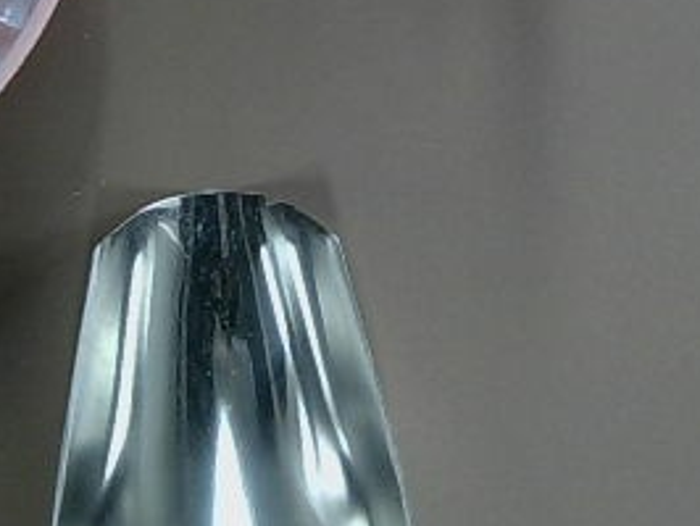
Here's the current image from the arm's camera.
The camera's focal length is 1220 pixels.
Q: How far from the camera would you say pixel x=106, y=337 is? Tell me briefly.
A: About 34.1 cm.
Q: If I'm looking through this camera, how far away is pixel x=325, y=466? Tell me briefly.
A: 34.7 cm from the camera.
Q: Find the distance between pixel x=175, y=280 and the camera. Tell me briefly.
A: 34.7 cm or so.
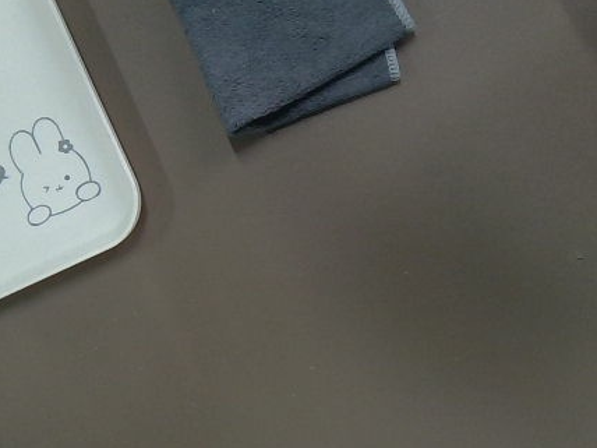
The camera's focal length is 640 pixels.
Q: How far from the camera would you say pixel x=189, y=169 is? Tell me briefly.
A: About 42.2 cm.
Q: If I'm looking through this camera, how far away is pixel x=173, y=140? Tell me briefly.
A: 42.2 cm from the camera.
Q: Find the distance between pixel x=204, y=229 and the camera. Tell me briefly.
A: 42.4 cm or so.
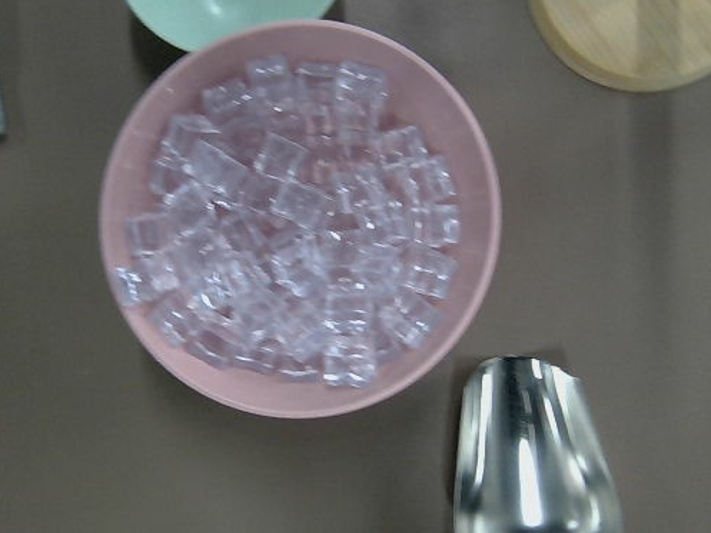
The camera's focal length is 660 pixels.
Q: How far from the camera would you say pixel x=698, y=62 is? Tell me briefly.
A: About 41.5 cm.
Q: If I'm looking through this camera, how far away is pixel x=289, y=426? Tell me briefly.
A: 43.0 cm from the camera.
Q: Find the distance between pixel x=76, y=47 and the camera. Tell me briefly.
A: 42.1 cm or so.
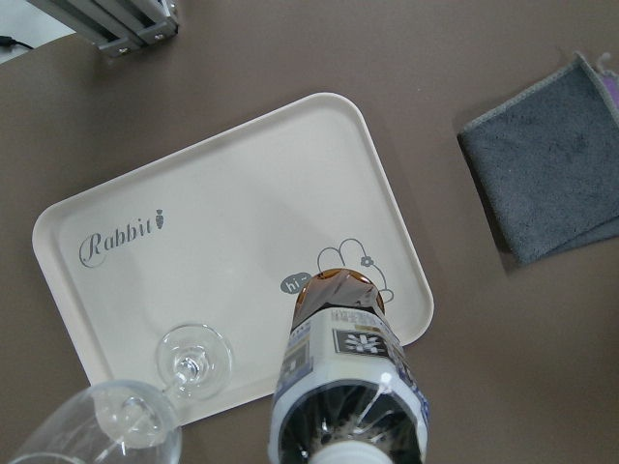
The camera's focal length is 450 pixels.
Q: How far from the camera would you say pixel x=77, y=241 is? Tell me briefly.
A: About 39.7 cm.
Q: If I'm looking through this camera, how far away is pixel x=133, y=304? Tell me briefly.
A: 39.8 cm from the camera.
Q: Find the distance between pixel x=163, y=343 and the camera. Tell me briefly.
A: 39.8 cm or so.
